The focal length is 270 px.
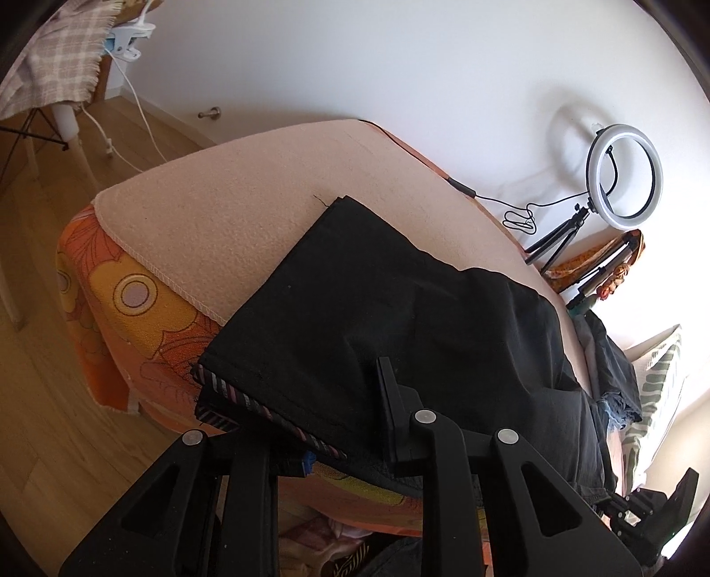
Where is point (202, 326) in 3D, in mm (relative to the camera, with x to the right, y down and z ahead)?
(-68, 15, 113)

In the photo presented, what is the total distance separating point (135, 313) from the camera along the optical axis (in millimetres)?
99

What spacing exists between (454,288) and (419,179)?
266 millimetres

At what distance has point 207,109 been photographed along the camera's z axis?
584 millimetres

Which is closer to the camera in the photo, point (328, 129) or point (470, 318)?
point (470, 318)

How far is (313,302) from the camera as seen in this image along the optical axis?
0.139m

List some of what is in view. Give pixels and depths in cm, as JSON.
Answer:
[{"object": "peach-covered bed", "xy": [249, 213], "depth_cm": 16.4}]

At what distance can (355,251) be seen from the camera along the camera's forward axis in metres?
0.183

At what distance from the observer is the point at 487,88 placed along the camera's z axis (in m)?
0.402

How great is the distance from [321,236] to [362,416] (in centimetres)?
11.7

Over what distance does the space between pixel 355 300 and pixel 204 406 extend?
97mm

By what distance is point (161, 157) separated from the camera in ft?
1.826

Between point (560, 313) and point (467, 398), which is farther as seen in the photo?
point (560, 313)

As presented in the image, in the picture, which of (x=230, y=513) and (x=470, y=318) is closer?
(x=230, y=513)

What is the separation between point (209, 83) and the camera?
528mm

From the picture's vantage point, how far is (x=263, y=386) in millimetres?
89

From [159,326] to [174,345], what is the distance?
1.2 cm

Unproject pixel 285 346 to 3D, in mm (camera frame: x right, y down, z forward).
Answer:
(-27, 22, 110)
